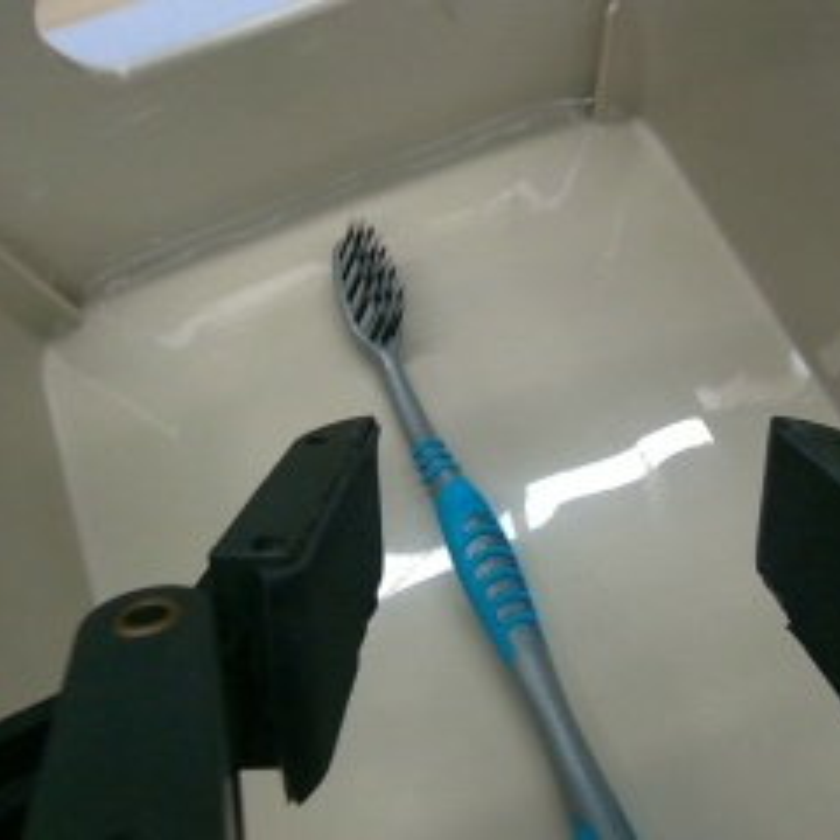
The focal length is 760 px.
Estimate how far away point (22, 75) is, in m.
0.146
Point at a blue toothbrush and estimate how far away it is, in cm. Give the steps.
Position in the image: (470, 544)
Edge pixels: (449, 549), (500, 527)
Size in the image = √((500 - 449)² + (549 - 527)²) = 56 px
Actual size ≈ 1.2 cm
Distance from the camera = focal length · actual size / size in the image = 760 · 1.2 / 56 = 16.3 cm
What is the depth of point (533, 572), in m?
0.169
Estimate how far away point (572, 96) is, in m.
0.206
